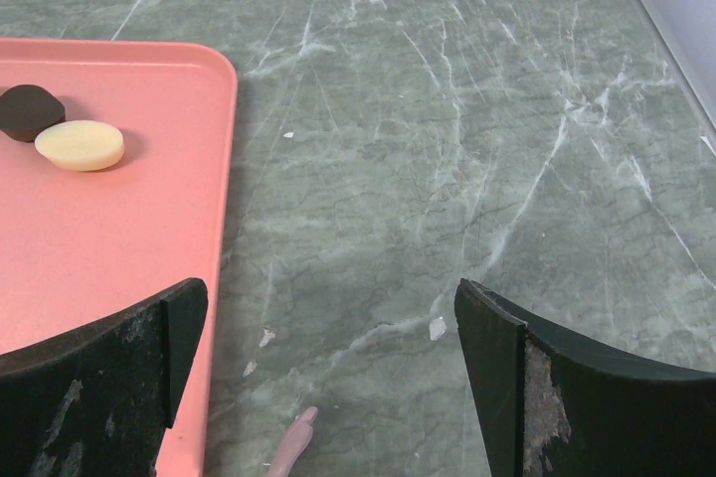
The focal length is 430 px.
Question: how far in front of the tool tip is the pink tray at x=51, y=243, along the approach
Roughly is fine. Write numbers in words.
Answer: Five centimetres.

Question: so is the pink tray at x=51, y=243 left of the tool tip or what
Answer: Yes.

